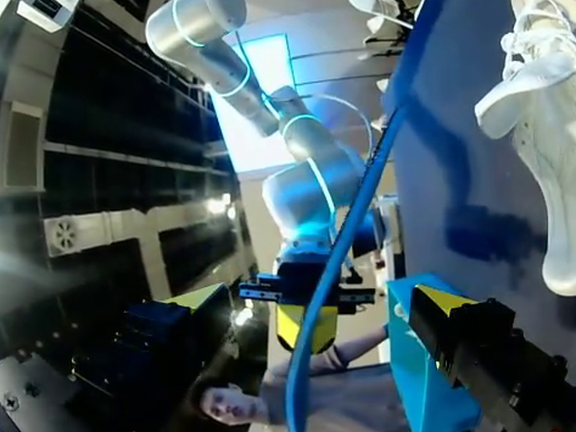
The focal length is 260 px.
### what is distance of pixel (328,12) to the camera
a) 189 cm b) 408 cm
a) 189 cm

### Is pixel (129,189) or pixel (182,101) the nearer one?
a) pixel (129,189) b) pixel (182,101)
a) pixel (129,189)

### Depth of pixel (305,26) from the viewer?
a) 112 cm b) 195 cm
b) 195 cm

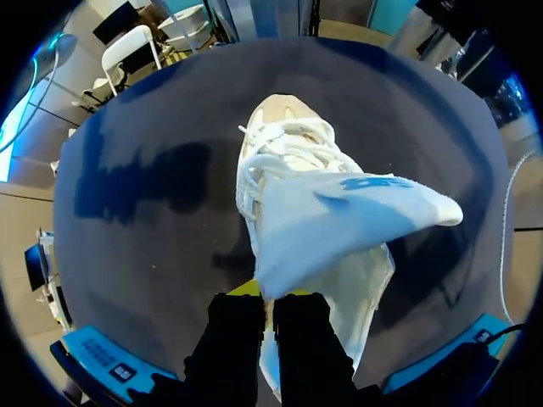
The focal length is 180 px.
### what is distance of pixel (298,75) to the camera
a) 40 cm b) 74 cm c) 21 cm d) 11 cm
c) 21 cm

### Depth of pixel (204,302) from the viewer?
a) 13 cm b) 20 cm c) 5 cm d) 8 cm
b) 20 cm

